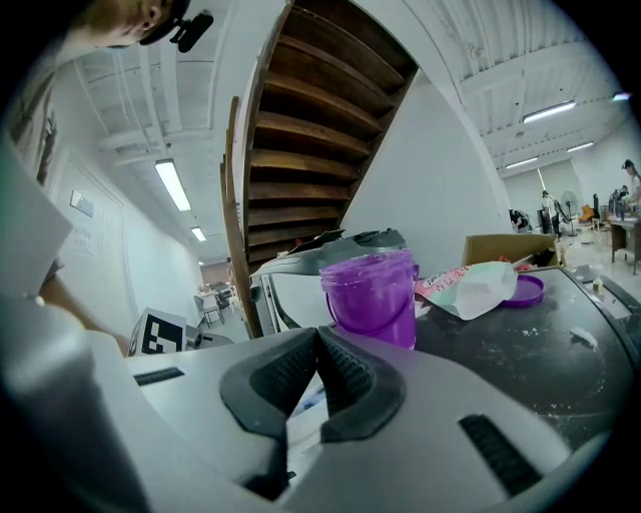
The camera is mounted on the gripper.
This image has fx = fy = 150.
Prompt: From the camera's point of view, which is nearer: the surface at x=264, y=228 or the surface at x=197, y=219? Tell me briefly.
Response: The surface at x=264, y=228, it seems.

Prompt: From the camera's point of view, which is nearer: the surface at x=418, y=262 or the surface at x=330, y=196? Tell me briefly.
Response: The surface at x=418, y=262, it seems.

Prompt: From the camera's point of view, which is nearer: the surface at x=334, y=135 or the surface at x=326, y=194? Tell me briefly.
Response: The surface at x=334, y=135, it seems.

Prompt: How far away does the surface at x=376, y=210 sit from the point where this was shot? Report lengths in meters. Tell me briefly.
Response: 1.57m from the camera.

